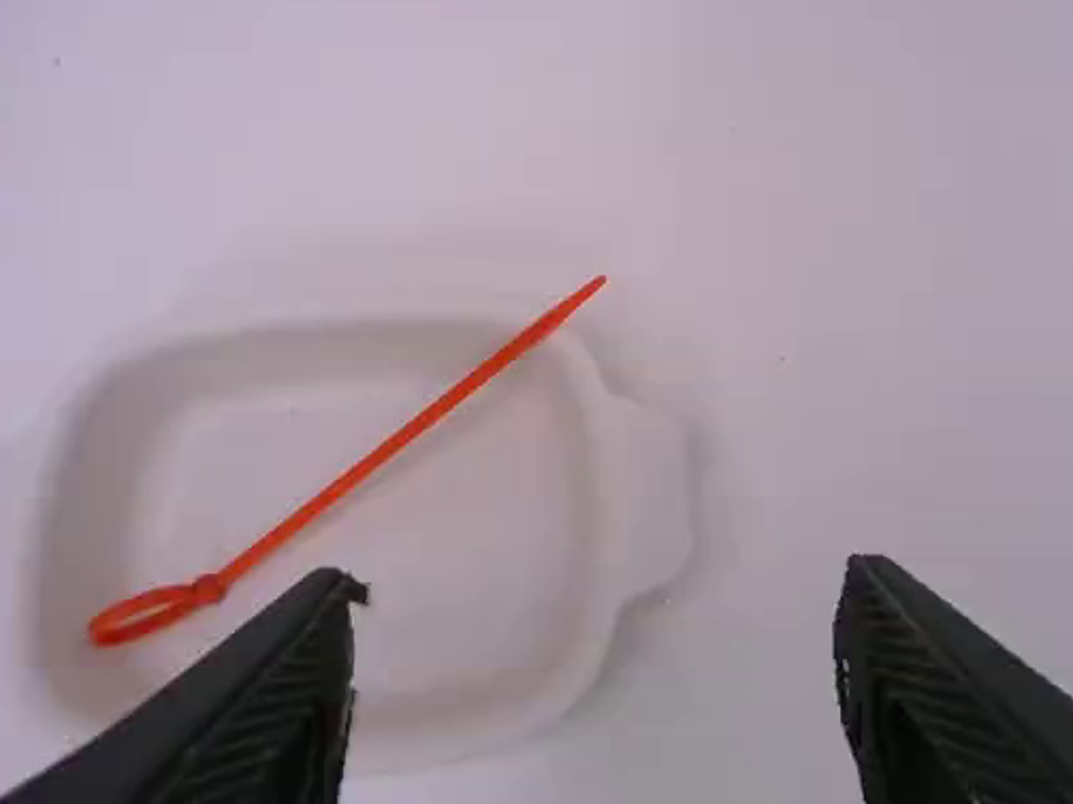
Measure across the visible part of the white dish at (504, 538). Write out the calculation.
Physical size ≈ 21.1 cm
Opposite edges: (47, 542), (690, 542)
Size in pixels = 690 - 47 = 643 px
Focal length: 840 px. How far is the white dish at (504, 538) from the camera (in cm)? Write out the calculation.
Distance from the camera = focal length × physical size / size in pixels = 840 × 21.1 / 643 = 27.6 cm
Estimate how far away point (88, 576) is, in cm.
28.4
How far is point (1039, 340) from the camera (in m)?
0.32
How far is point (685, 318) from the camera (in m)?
0.33
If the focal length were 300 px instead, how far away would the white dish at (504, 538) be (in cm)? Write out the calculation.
Distance from the camera = focal length × physical size / size in pixels = 300 × 21.1 / 643 = 9.8 cm
